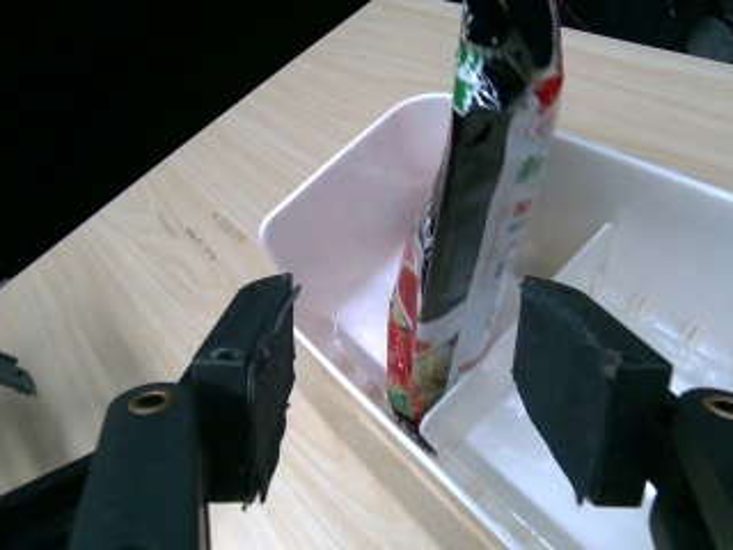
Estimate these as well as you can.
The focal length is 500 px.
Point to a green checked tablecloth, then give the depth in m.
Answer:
This photo doesn't show any green checked tablecloth.
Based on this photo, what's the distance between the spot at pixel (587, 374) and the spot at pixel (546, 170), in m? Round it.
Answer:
About 0.19 m, straight-line.
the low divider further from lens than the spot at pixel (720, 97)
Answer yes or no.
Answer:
no
